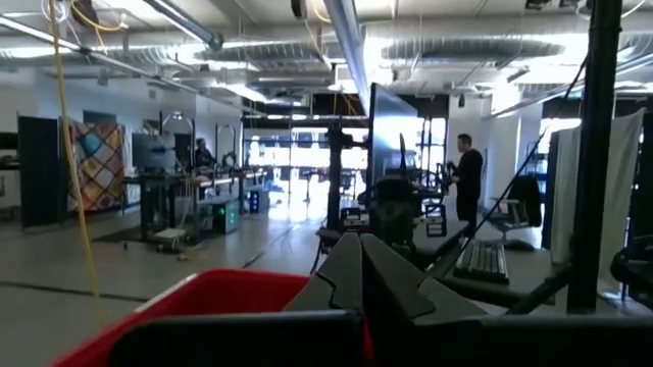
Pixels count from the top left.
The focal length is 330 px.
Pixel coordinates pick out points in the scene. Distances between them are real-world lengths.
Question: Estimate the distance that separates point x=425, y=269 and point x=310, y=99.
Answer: Looks like 183.2 in.

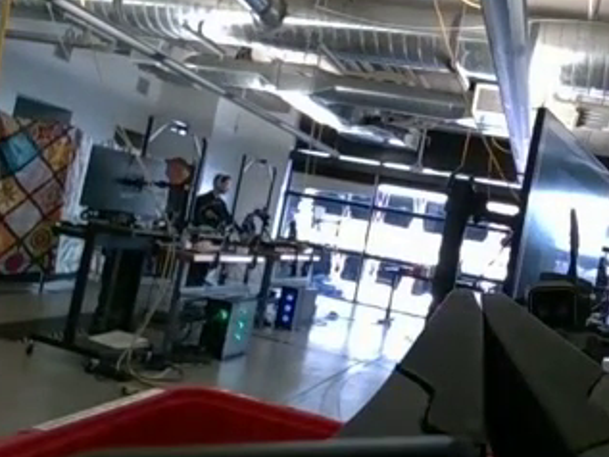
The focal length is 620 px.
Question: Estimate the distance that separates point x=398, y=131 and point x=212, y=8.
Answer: Looks like 74.8 in.

